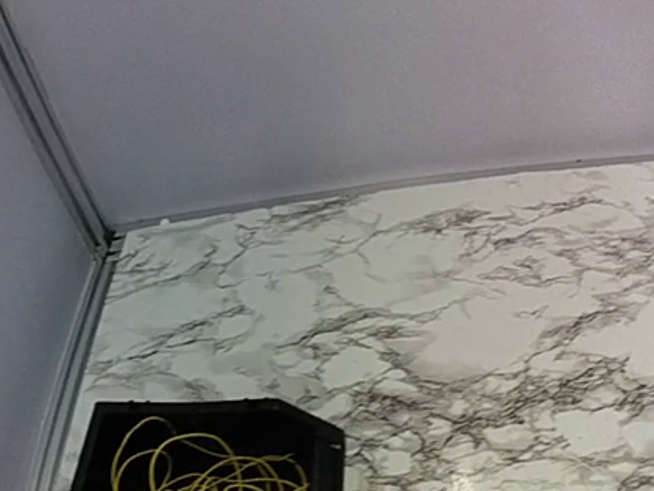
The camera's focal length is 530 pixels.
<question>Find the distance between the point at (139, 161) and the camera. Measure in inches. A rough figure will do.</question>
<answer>24 in</answer>
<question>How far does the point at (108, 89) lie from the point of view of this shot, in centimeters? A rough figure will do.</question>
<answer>55 cm</answer>
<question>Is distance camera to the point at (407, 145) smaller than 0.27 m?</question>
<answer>no</answer>
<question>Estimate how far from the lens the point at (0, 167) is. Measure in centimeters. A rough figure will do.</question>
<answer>49 cm</answer>
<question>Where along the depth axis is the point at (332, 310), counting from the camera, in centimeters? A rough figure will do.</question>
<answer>49 cm</answer>
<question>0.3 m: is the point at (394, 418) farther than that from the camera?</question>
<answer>yes</answer>
